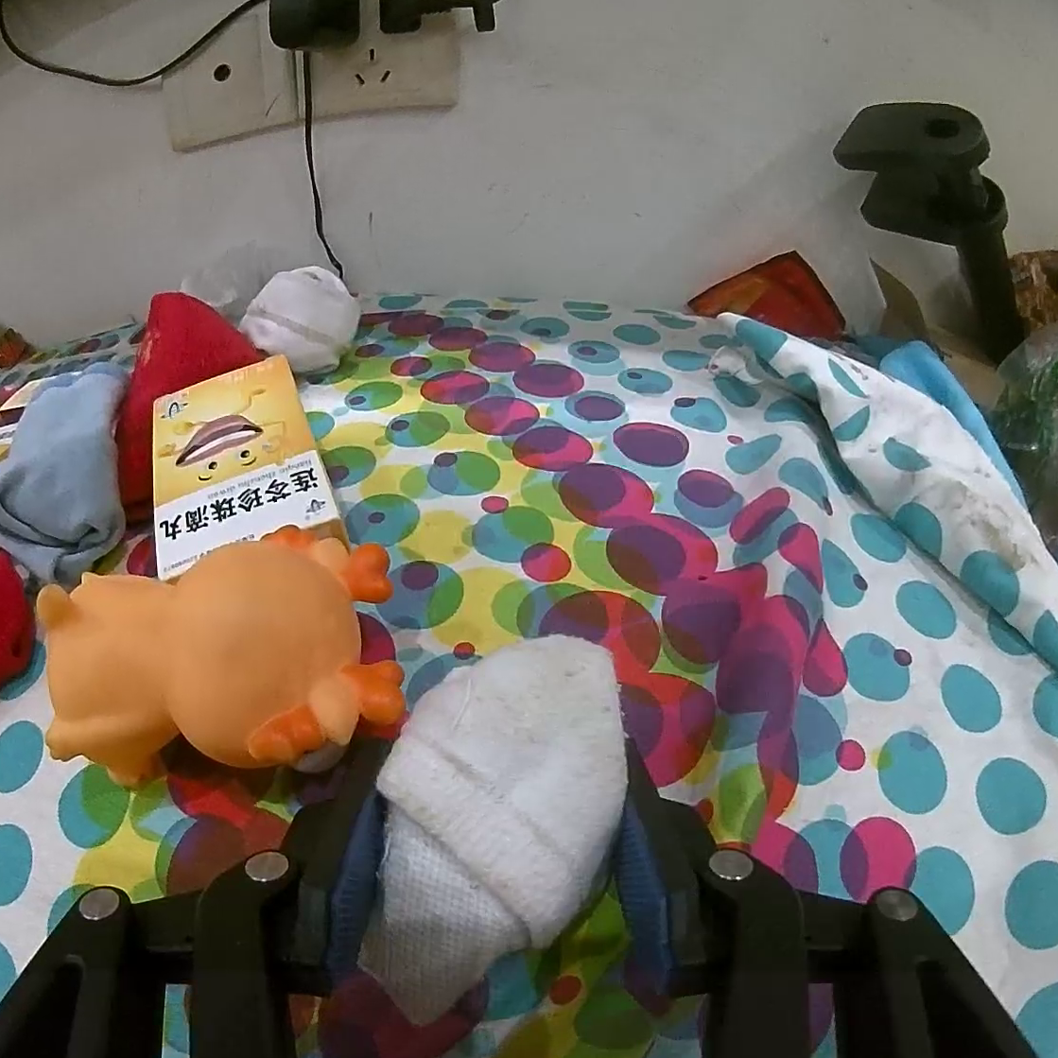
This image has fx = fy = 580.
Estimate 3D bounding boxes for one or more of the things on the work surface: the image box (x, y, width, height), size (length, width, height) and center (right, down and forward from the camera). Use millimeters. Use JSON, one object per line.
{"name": "orange rubber toy", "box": [37, 527, 368, 259], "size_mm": [75, 49, 46], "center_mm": [-64, 28, 111]}

